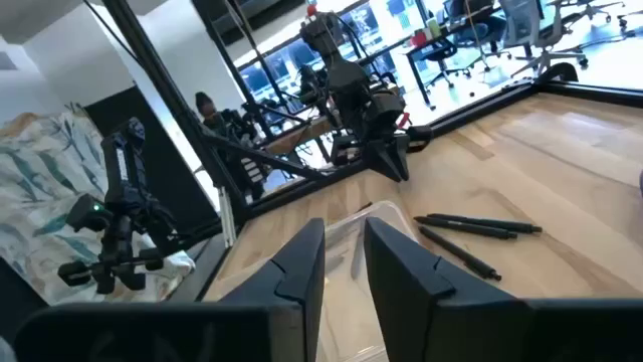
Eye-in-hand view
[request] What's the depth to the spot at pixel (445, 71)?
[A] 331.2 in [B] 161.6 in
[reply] [B] 161.6 in
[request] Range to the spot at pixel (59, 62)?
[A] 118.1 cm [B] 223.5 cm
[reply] [B] 223.5 cm
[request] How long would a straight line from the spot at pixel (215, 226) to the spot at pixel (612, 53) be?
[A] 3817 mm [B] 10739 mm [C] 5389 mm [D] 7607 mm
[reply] [A] 3817 mm
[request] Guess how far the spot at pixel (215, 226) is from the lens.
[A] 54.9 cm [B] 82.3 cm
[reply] [B] 82.3 cm
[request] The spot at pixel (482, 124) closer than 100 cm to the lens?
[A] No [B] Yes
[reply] [B] Yes
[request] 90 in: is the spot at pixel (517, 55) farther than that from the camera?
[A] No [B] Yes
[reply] [B] Yes
